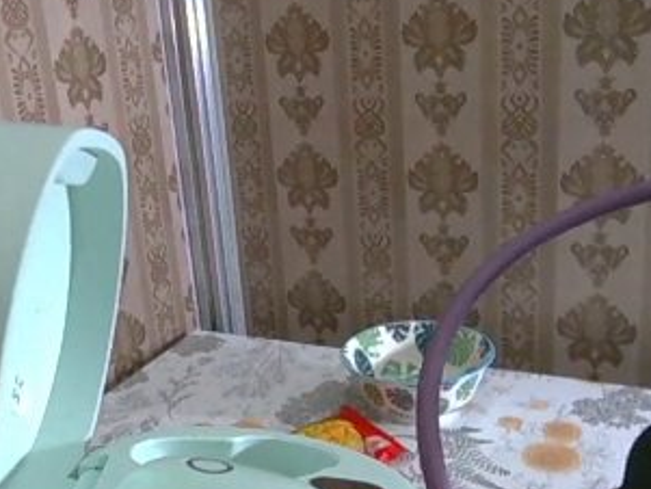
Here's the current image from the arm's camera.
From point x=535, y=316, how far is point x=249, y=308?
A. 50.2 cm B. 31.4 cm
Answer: B
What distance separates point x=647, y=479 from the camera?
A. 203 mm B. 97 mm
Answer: A
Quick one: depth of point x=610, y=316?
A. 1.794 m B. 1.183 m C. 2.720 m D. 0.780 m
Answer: D
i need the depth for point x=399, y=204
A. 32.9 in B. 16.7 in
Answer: A
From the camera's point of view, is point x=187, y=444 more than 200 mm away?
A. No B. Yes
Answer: A
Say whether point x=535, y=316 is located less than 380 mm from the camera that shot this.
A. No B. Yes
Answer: A
